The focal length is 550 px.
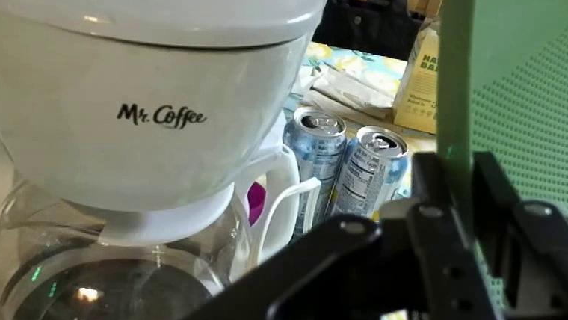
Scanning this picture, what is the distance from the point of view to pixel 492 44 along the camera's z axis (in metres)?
0.201

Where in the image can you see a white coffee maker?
(153, 75)

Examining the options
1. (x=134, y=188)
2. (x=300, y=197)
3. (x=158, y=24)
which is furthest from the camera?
(x=300, y=197)

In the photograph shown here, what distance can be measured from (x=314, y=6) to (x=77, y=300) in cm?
19.9

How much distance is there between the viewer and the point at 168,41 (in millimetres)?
191

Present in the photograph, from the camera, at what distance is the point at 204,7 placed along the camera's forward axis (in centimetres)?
20.0

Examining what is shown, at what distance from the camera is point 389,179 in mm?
530

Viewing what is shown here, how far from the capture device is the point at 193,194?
254 millimetres

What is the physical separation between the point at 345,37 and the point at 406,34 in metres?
0.139

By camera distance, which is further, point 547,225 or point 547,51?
point 547,51

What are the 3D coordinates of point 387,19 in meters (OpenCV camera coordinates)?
(0.226, -0.309, 1.165)

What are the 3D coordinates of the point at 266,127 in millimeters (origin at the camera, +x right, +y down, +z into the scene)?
(-8, -15, 254)

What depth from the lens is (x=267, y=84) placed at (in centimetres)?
22.7

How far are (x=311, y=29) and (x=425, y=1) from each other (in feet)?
3.577

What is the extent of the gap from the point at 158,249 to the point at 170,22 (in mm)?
153

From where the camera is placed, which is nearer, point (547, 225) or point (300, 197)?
point (547, 225)

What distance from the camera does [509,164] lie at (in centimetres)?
19.3

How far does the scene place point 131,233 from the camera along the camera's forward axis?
0.271 m
